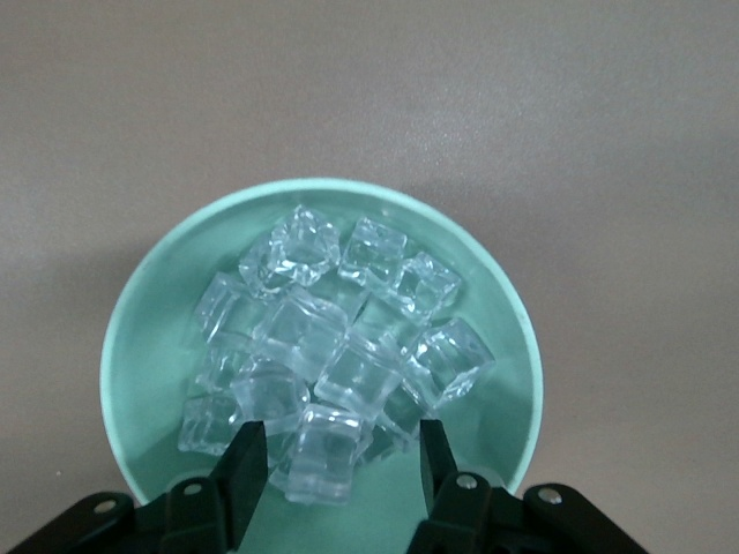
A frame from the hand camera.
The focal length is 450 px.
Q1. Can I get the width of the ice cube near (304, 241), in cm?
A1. Approximately 2.5 cm.

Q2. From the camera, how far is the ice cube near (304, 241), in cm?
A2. That's 14.8 cm.

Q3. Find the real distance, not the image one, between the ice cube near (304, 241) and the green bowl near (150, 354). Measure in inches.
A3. Roughly 2.5 in in a straight line.

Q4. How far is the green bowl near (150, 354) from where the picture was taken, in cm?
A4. The camera is 14.8 cm from the green bowl near (150, 354).

